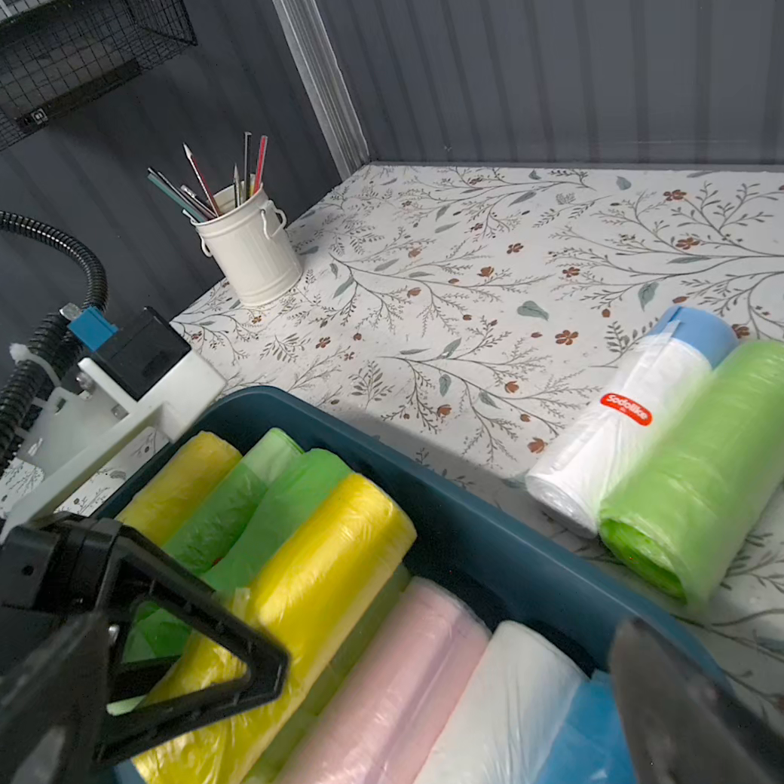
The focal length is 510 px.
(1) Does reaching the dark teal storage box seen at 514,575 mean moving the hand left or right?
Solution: With the gripper as reference, the dark teal storage box seen at 514,575 sits to the right.
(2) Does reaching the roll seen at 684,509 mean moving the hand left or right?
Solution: With the gripper as reference, the roll seen at 684,509 sits to the right.
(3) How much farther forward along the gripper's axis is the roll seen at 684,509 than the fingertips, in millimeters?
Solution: The forward offset of the roll seen at 684,509 from the gripper's fingertips along the approach axis is 115 mm.
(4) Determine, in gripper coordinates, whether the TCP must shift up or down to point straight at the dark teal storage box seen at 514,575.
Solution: To aim directly at the dark teal storage box seen at 514,575, the end effector must shift, in its own frame, down.
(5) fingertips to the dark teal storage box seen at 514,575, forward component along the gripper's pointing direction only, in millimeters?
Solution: To be level with the dark teal storage box seen at 514,575, the gripper must still advance 109 mm.
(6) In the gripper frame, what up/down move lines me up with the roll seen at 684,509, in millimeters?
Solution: For the arm to point straight at the roll seen at 684,509, its up/down shift in the gripper frame is 71 mm down.
